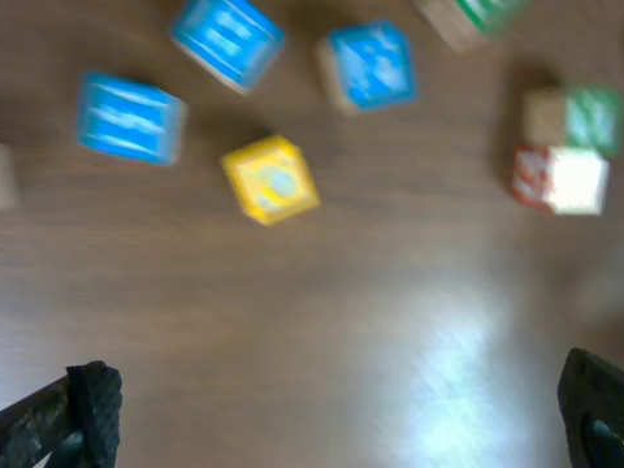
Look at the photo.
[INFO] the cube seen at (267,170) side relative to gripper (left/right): Left
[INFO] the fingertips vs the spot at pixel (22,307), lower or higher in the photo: Lower
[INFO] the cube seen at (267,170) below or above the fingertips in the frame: Above
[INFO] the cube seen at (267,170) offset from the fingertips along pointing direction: 12 centimeters
